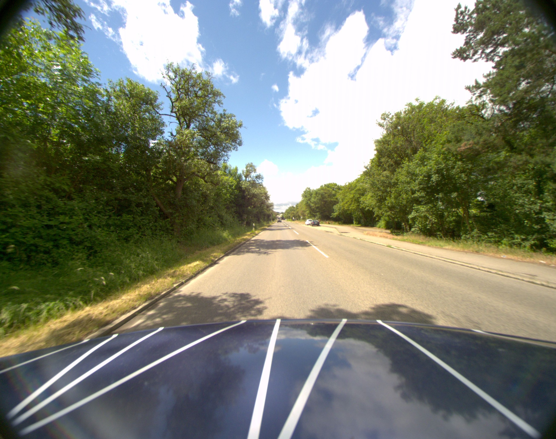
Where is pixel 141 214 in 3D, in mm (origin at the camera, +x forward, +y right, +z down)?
(9706, -6818, -383)

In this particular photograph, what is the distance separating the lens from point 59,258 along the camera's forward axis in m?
5.43

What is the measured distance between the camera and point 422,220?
46.3ft

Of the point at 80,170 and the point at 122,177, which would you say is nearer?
the point at 80,170

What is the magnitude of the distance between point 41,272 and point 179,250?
5.38 metres

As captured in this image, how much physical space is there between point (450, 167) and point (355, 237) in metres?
8.61

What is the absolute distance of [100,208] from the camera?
706 cm

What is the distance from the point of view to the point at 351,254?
9.07 metres

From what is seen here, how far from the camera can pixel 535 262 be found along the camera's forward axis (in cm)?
674

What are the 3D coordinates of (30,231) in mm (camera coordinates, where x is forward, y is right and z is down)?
(4915, -6250, 242)

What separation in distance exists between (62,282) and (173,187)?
25.8 feet

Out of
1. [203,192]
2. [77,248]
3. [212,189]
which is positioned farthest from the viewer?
[212,189]

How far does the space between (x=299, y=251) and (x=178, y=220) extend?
6970mm

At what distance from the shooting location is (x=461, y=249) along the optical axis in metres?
9.22

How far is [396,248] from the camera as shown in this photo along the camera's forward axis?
10545 millimetres

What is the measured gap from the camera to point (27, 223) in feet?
17.1

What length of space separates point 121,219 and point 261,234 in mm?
15070

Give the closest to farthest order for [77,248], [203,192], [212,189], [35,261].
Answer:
1. [35,261]
2. [77,248]
3. [203,192]
4. [212,189]

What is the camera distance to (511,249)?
8804 mm

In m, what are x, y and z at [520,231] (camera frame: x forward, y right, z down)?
(9.40, 11.60, 0.48)

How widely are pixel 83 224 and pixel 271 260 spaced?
257 inches

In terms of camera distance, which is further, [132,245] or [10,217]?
[132,245]

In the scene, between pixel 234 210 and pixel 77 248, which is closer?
pixel 77 248
